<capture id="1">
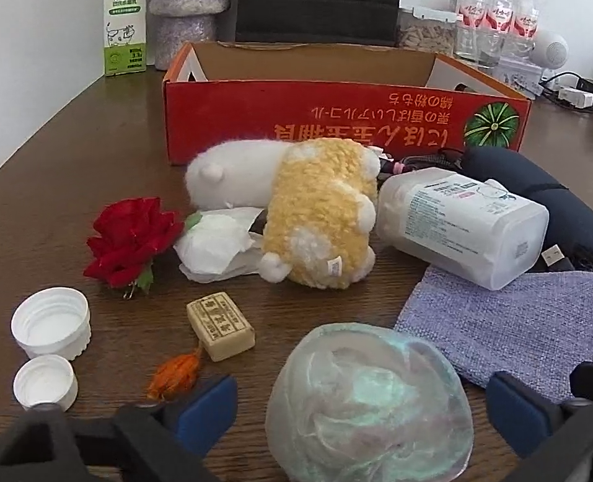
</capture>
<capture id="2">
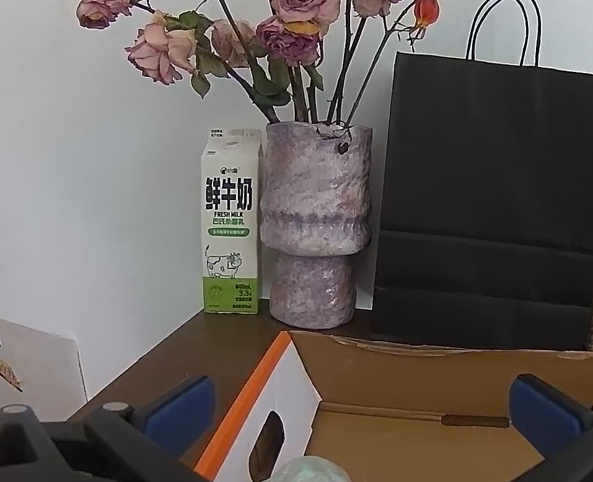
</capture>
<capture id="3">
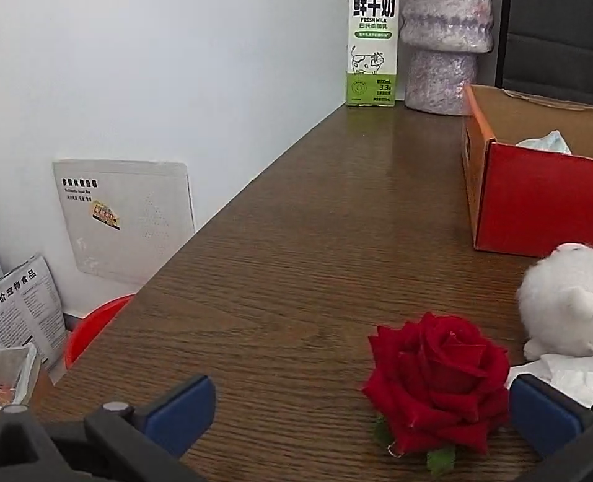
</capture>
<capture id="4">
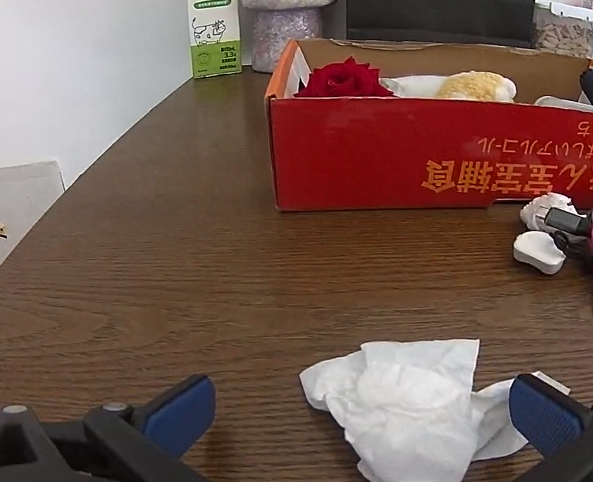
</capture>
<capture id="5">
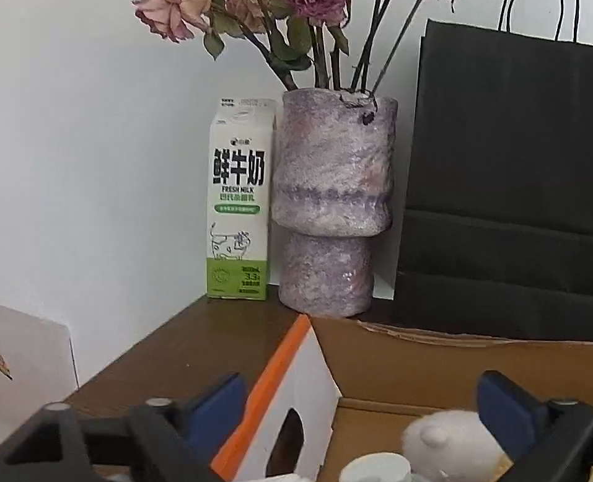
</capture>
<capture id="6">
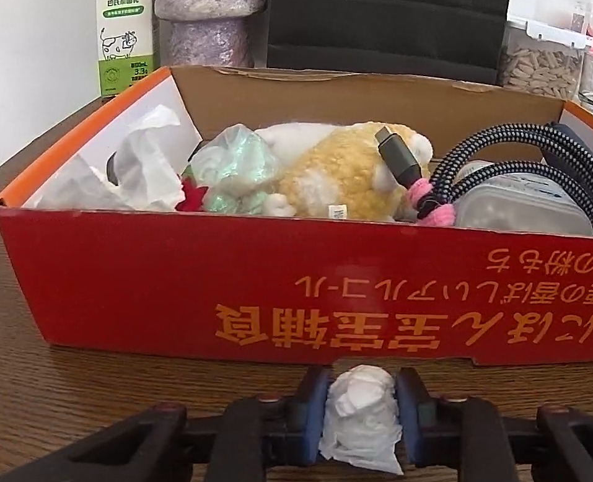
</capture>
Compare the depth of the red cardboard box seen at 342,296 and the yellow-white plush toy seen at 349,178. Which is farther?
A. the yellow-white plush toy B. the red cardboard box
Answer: A.
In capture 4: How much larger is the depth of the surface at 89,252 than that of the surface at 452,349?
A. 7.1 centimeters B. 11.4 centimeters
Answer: B.
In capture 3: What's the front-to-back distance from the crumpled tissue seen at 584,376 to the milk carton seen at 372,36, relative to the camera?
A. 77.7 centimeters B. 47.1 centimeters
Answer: B.
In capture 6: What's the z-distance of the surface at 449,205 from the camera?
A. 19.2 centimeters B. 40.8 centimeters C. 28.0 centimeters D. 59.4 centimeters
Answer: A.
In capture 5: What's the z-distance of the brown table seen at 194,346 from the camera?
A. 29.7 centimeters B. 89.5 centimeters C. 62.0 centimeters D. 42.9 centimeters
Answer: D.
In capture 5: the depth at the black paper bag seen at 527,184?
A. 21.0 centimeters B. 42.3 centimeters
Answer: B.
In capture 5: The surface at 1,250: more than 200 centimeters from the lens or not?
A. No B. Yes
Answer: A.
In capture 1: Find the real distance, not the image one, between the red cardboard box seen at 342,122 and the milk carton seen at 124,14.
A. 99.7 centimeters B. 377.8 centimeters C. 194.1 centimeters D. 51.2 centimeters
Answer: D.
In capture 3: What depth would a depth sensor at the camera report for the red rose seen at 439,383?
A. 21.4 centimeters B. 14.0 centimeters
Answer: B.
